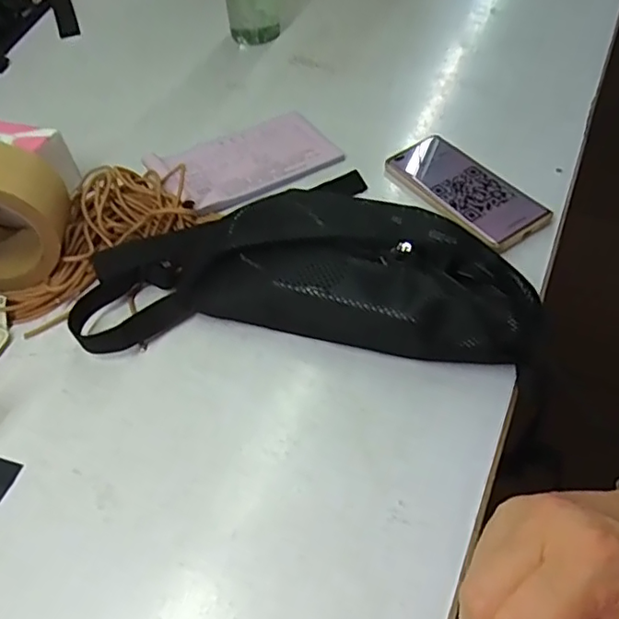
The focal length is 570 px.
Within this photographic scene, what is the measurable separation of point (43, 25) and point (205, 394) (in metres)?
0.708

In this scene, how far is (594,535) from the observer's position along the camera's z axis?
215mm

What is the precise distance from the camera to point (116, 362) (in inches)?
18.18

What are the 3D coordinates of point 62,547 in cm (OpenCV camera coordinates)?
(-16.5, 15.9, 37.7)

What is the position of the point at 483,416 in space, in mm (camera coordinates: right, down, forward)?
(127, 78, 412)

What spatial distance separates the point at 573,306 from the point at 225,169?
1100mm

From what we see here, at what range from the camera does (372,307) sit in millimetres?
426

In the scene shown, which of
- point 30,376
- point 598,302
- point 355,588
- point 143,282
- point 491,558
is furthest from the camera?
point 598,302

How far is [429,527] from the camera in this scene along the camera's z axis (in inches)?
14.66

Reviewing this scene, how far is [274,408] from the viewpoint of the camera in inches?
17.03

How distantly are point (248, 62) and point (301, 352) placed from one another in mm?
469

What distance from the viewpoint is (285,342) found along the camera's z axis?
470 millimetres

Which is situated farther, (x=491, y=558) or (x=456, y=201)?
(x=456, y=201)

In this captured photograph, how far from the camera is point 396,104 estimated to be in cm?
70.3

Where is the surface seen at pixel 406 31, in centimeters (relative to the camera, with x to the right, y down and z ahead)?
(13.6, -38.9, 79.2)

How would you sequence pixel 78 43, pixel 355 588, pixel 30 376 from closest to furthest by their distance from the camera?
pixel 355 588, pixel 30 376, pixel 78 43

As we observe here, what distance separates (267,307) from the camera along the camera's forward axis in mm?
459

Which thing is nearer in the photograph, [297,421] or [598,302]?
[297,421]

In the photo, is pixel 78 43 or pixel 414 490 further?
pixel 78 43

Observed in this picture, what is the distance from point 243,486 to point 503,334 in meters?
0.217

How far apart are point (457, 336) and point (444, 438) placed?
0.246 ft

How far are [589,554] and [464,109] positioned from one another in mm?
628

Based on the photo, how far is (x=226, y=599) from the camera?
349 millimetres
